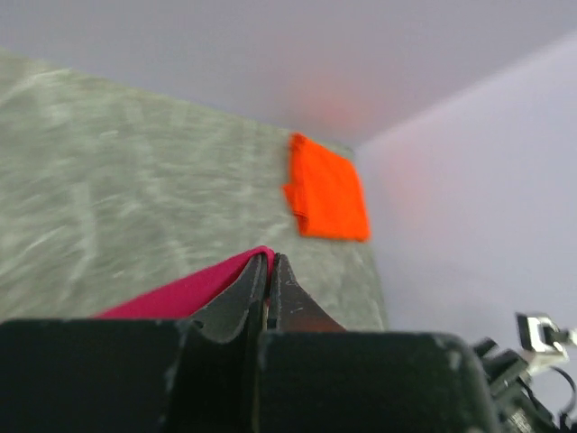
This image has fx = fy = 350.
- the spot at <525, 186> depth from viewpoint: 0.681 m
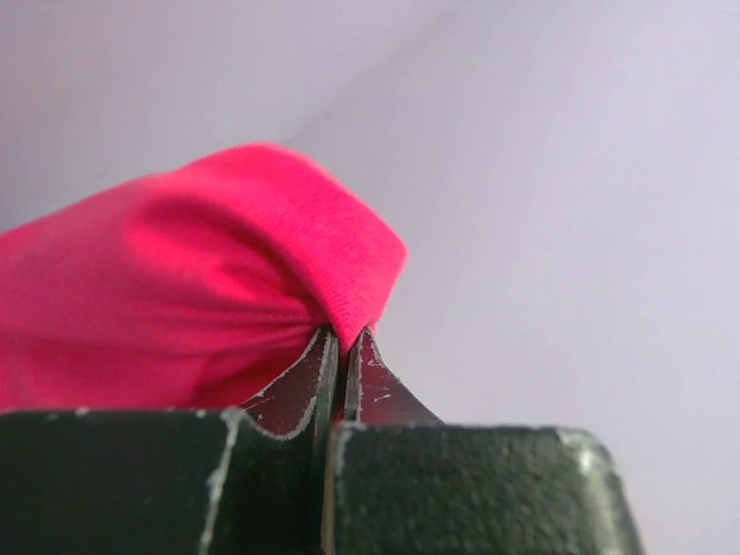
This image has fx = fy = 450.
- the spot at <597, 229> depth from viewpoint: 0.514 m
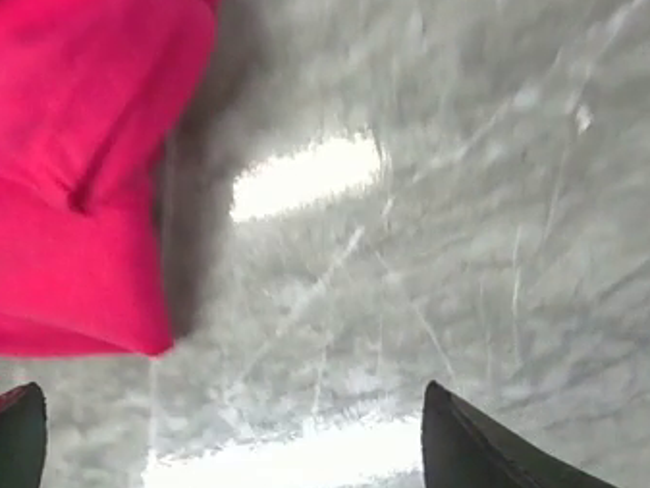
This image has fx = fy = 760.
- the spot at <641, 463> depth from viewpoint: 0.264 m
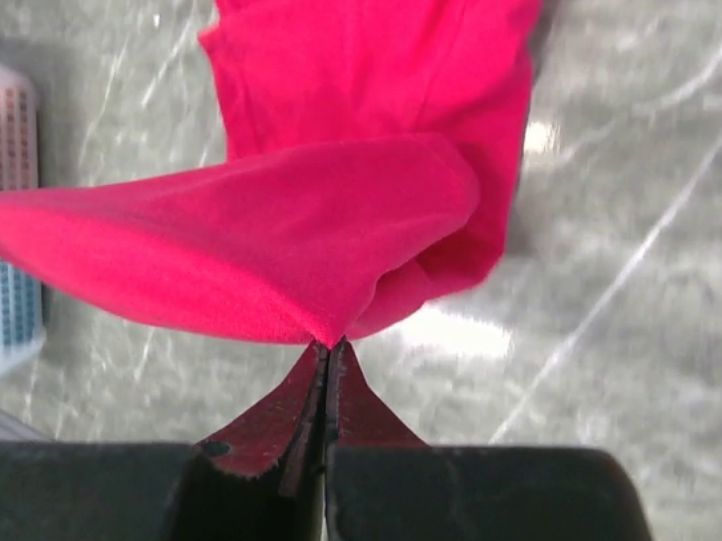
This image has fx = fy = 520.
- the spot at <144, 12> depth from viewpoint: 0.412 m
